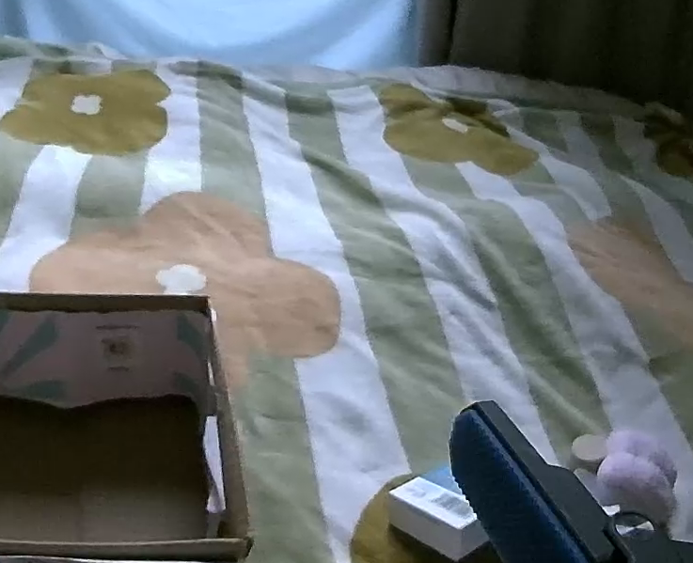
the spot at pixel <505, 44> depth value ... 106 cm
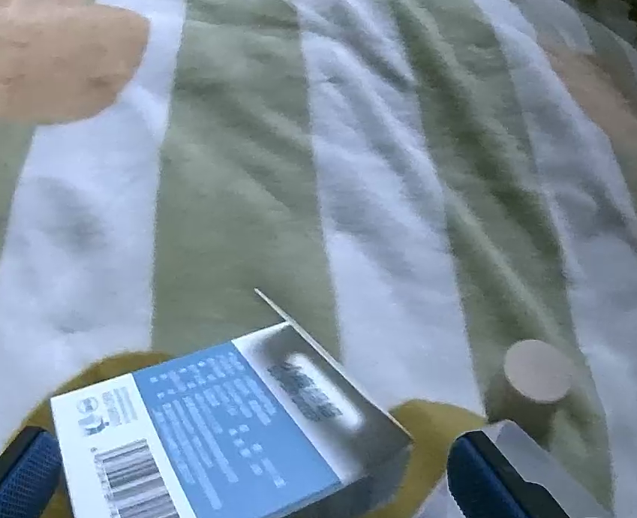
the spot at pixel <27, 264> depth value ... 15 cm
